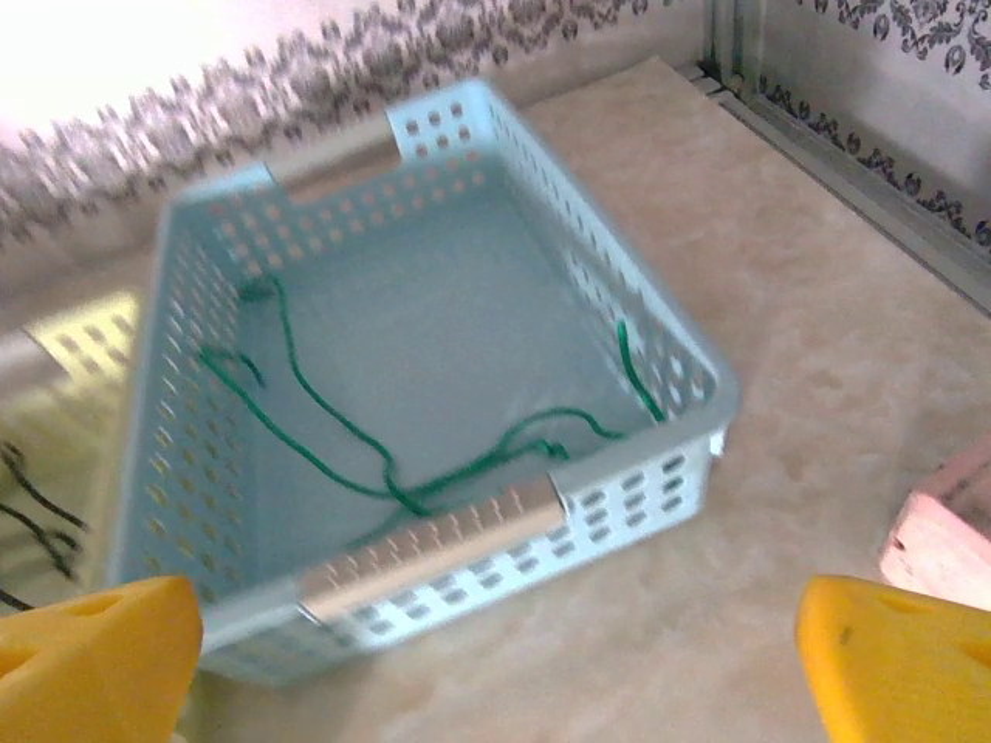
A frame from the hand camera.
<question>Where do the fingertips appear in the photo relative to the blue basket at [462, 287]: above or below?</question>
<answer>Below</answer>
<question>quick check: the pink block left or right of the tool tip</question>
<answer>Right</answer>
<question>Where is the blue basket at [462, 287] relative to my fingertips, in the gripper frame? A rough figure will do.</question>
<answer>Left: 2 centimetres, then down: 4 centimetres, then forward: 29 centimetres</answer>
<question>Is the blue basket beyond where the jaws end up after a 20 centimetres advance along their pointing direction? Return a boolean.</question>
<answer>True</answer>
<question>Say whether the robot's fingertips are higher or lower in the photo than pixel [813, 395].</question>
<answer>Lower</answer>
